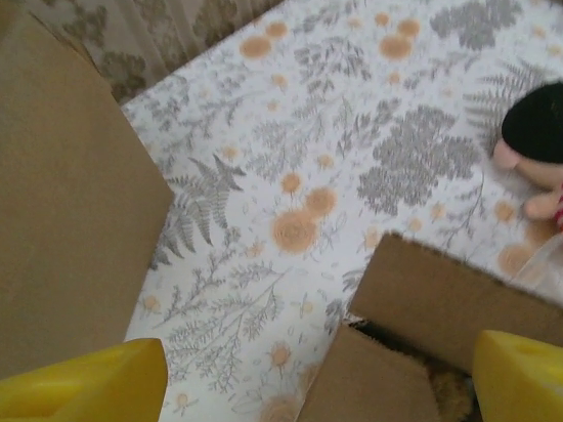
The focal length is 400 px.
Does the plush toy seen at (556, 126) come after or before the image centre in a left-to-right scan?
after
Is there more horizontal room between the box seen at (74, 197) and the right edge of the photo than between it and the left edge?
yes
